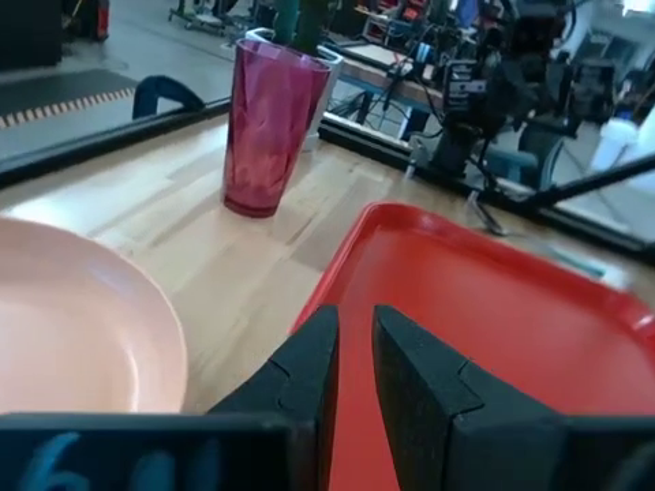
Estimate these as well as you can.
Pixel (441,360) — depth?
Pixel (441,360) sits about 0.075 meters away.
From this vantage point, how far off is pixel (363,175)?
0.665 meters.
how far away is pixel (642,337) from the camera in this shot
That's 0.486 meters.
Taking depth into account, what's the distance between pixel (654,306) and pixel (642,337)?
Roughly 0.118 meters in a straight line.
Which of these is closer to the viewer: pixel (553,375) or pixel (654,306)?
Pixel (553,375) is the nearer one.
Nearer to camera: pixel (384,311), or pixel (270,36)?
Pixel (384,311) is nearer the lens.
